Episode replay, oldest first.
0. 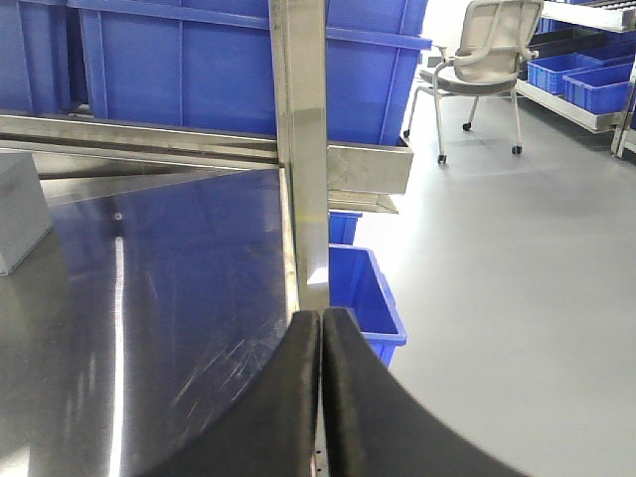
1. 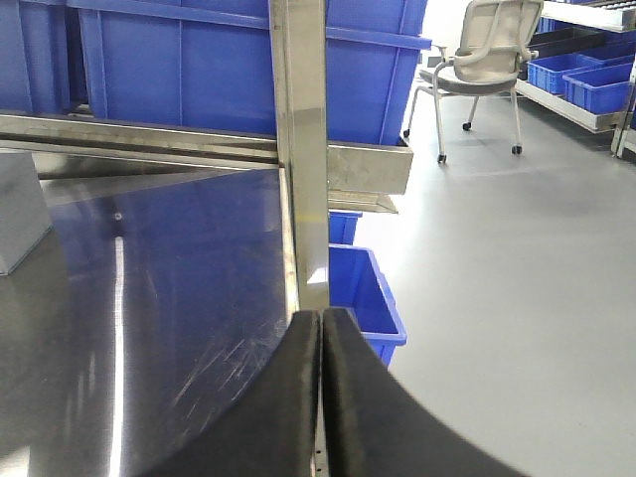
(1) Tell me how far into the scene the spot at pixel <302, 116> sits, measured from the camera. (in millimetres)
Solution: 613 mm
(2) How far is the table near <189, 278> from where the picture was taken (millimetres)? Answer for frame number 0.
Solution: 418 mm
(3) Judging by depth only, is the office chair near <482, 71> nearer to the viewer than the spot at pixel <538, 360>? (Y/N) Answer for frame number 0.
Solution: N
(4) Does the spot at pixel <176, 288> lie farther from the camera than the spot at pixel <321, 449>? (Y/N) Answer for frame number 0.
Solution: Y
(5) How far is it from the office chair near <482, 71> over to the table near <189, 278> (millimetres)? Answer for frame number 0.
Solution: 2667 mm
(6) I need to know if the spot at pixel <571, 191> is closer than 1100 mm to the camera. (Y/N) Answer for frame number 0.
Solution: N
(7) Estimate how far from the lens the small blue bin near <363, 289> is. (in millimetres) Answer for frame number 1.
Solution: 1232 mm
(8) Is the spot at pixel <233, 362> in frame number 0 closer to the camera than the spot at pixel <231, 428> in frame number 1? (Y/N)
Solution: N
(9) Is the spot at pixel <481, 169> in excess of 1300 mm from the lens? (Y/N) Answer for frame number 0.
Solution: Y
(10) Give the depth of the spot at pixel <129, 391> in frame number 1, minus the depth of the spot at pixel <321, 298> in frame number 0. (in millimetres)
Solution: -426 mm
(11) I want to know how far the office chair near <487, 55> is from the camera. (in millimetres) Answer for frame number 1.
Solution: 2636 mm
